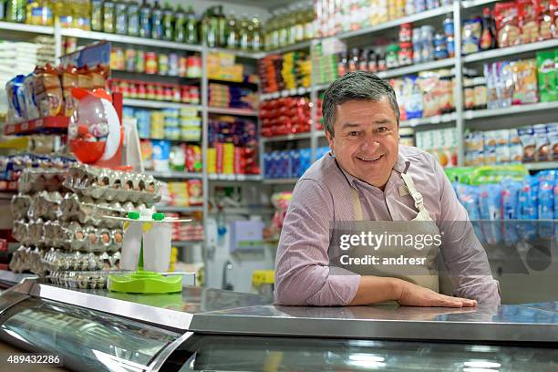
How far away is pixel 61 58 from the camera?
14.3 ft

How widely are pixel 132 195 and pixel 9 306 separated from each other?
0.63 m

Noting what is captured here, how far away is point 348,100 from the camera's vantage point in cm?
207

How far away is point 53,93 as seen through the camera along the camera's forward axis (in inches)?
140

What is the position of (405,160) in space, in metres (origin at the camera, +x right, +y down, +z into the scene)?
(0.36, -0.07, 2.20)

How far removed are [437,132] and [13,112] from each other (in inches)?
126

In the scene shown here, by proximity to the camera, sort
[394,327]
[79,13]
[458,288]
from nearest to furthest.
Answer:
[394,327], [458,288], [79,13]

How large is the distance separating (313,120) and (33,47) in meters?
2.56

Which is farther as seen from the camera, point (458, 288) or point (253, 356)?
point (458, 288)

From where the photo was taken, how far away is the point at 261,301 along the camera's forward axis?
80.9 inches

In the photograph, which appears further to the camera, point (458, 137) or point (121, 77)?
point (121, 77)

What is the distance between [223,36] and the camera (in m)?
7.67

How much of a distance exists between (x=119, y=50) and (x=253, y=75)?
1532 millimetres

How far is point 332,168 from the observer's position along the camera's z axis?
212 cm

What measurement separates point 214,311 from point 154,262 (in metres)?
0.84

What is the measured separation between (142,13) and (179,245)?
228cm

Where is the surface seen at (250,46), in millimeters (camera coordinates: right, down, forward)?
(-297, -1449, 7902)

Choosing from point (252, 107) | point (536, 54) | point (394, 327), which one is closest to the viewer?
point (394, 327)

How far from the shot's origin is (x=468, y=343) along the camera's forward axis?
58.8 inches

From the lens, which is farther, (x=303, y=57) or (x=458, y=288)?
(x=303, y=57)

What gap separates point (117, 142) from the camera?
126 inches

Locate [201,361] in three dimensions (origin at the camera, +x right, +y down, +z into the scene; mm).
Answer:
(-158, 361, 1569)

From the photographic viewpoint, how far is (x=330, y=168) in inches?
83.7
